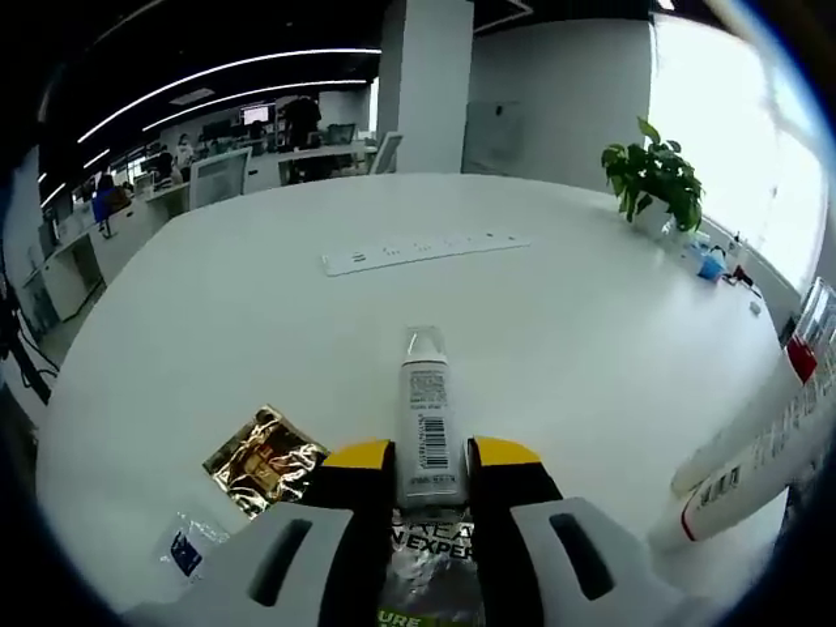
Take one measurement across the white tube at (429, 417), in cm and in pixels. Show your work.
Physical span ≈ 2.4 cm
Opposite edges: (398, 419), (453, 417)
Apparent span = √((453 - 398)² + (419 - 417)²) = 55 px
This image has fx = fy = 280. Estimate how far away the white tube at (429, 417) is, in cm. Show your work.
Distance = focal length · physical span / apparent span = 280 · 2.4 / 55 = 12.2 cm
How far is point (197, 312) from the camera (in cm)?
21.8
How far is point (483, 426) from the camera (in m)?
0.155
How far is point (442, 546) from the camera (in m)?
0.095
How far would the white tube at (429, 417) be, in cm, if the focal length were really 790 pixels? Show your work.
Distance = focal length · physical span / apparent span = 790 · 2.4 / 55 = 34.5 cm
